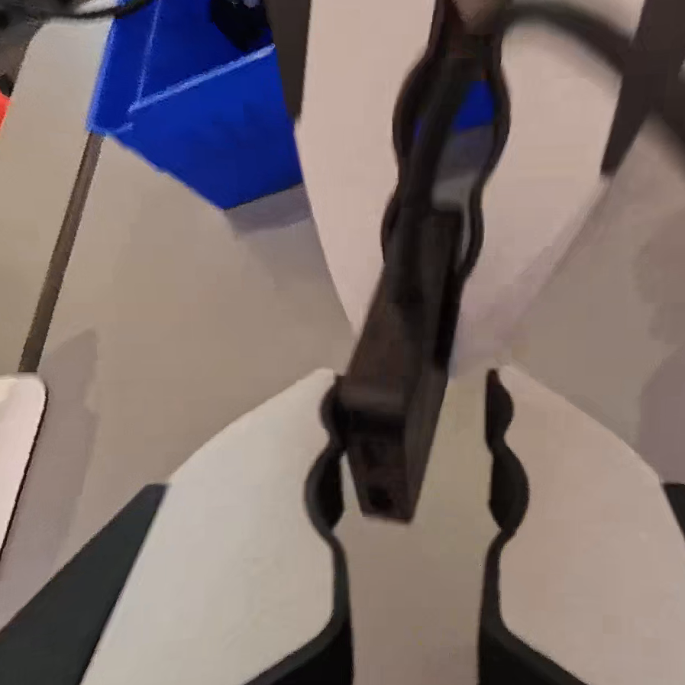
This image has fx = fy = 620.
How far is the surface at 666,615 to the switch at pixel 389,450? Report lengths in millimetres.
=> Straight line: 62 mm.
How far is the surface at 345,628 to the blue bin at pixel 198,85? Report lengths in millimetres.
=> Straight line: 349 mm.
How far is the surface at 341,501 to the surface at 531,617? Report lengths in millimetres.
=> Straight line: 47 mm.
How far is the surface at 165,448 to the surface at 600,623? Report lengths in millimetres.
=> Straight line: 376 mm.
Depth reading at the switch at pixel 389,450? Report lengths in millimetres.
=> 118 mm from the camera.
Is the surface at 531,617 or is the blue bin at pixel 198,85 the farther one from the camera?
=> The blue bin at pixel 198,85 is further.
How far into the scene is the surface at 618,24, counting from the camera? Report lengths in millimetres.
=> It's roughly 123 mm from the lens.
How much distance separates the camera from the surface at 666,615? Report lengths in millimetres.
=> The depth is 64 mm.
